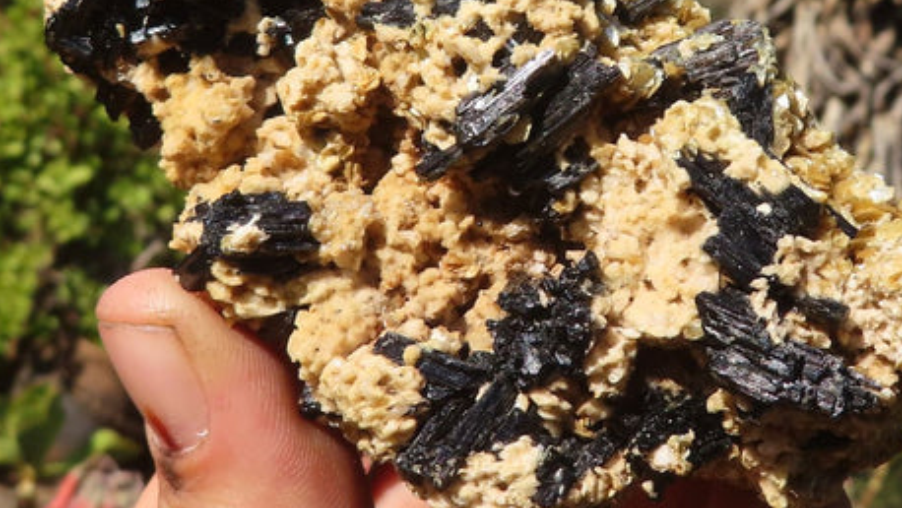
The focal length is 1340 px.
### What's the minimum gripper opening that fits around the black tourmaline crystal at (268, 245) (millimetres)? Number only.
10

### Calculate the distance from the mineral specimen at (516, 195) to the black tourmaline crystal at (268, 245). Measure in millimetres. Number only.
29

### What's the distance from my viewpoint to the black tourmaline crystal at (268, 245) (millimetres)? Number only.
155

